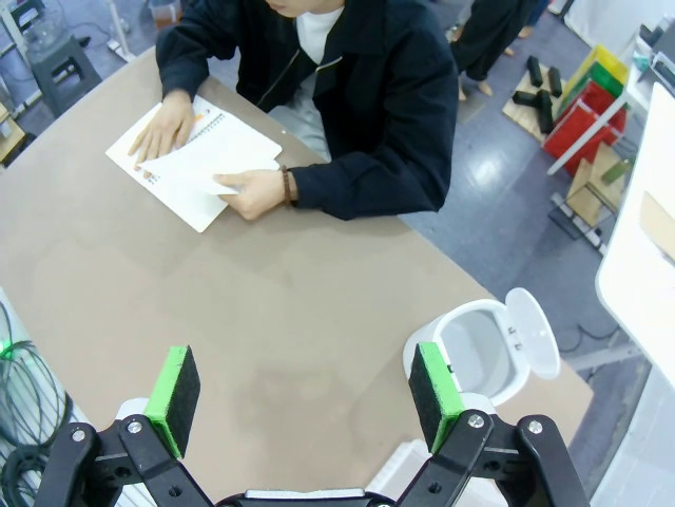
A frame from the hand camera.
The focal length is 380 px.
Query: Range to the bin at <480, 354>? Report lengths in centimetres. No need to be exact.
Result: 55
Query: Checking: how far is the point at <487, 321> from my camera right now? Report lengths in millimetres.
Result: 500
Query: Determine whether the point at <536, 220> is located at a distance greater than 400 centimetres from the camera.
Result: No
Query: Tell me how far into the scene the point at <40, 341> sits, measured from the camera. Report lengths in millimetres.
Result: 498
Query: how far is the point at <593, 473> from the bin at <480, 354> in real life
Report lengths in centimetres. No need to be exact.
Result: 156
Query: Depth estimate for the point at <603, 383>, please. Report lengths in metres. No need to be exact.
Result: 1.52
